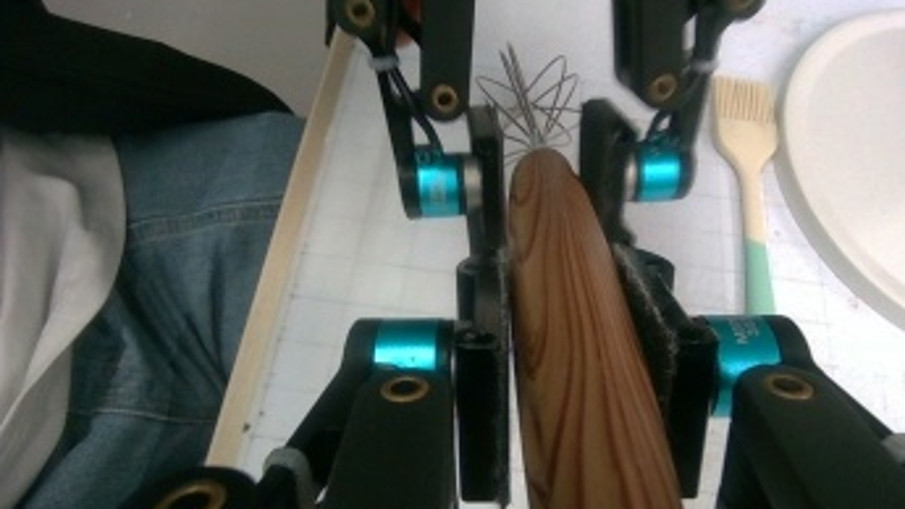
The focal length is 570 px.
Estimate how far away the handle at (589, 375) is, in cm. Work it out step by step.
Real span ≈ 1.8 cm
Opposite edges: (520, 392), (643, 363)
Span in the image = √((643 − 520)² + (392 − 363)²) = 126 px
Depth = focal length × real span ÷ span in the image = 570 × 1.8 ÷ 126 = 8.1 cm
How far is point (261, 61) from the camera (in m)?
1.069
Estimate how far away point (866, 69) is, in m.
0.304
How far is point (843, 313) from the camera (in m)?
0.258
